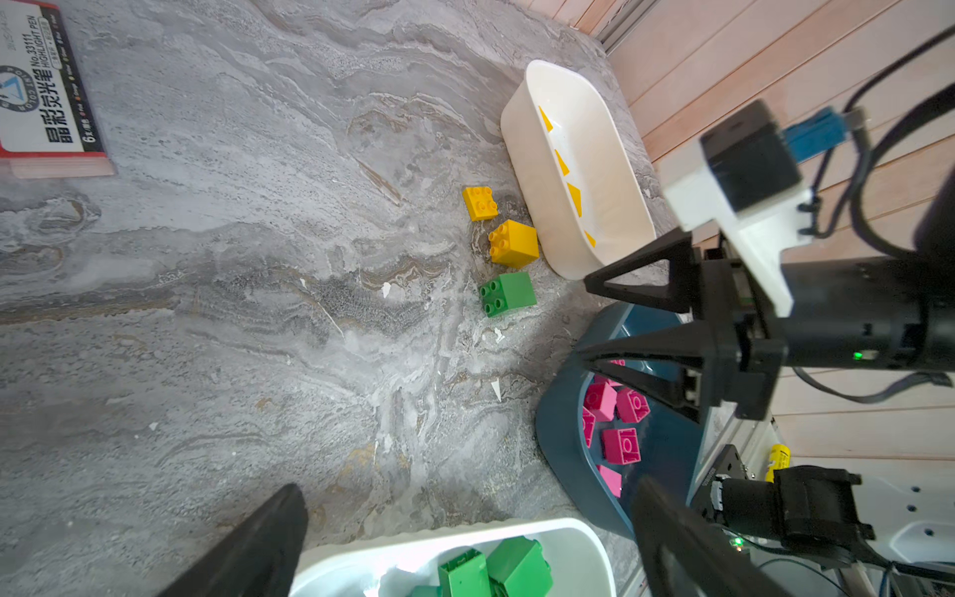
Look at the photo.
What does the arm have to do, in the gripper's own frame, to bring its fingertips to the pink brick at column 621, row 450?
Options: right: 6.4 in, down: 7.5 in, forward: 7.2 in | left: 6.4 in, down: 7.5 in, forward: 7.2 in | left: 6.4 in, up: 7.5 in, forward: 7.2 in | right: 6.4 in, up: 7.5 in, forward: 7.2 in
right: 6.4 in, down: 7.5 in, forward: 7.2 in
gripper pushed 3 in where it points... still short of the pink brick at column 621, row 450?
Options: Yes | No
Yes
